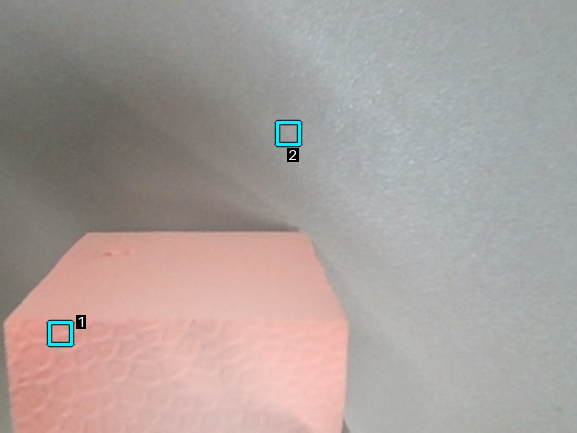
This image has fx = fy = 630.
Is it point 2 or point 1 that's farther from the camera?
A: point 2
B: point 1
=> A
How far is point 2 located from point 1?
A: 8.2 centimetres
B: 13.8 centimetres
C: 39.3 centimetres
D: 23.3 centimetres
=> A
